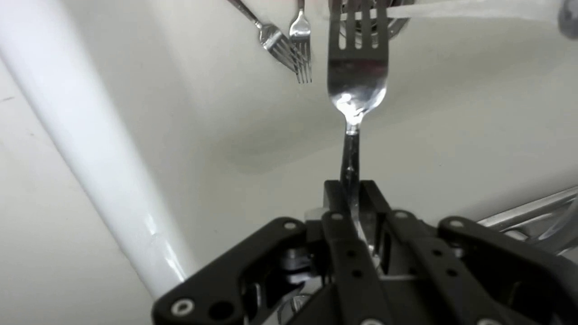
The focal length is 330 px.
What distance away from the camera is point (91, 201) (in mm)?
242

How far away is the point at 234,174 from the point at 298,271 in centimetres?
30.8

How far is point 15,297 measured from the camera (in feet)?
0.861

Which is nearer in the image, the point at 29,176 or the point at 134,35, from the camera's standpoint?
the point at 29,176

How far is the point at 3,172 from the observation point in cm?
22.7

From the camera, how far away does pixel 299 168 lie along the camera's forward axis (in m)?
0.440

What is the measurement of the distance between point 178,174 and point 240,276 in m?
0.220

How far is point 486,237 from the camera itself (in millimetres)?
112

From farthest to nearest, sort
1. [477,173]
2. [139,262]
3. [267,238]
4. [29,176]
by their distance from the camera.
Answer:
[477,173]
[139,262]
[29,176]
[267,238]

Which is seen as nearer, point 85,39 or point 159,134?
point 85,39

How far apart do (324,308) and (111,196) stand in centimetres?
20.5

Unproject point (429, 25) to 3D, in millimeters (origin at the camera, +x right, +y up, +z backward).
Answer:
(186, 189, -449)

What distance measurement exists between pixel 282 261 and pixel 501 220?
0.284 meters

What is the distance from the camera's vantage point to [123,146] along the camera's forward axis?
22.9 centimetres

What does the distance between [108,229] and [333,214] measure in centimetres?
20.4

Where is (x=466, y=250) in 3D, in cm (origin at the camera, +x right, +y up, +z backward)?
(5.9, -2.9, -11.3)

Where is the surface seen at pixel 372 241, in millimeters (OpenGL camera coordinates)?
(35, -33, -143)

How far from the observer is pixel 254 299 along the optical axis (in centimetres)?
10.0

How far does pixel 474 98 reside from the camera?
454mm

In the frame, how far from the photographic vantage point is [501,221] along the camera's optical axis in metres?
0.314

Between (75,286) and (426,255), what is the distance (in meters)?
0.285

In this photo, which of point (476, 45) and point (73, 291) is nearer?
point (73, 291)

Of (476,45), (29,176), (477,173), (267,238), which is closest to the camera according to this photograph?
(267,238)
